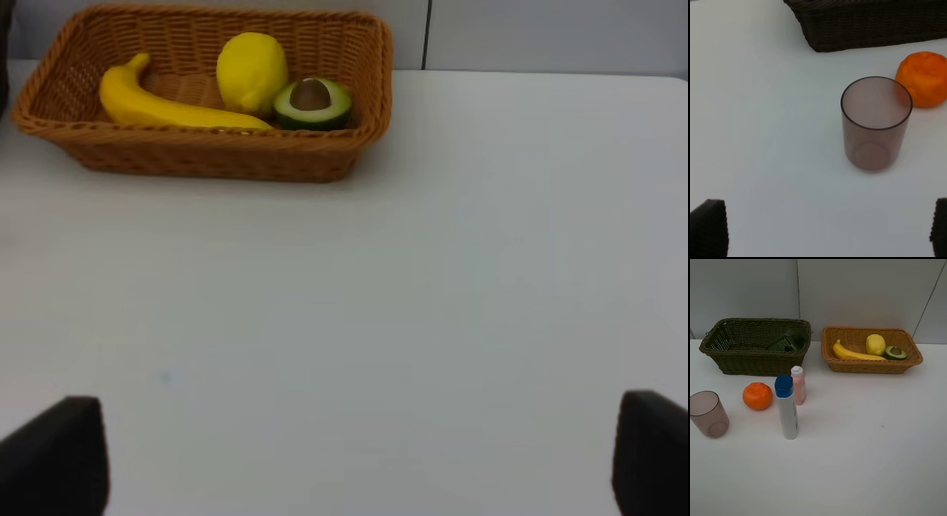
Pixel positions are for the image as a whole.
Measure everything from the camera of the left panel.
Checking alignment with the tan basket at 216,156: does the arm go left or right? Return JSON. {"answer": "left"}
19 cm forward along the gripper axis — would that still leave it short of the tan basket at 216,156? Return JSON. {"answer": true}
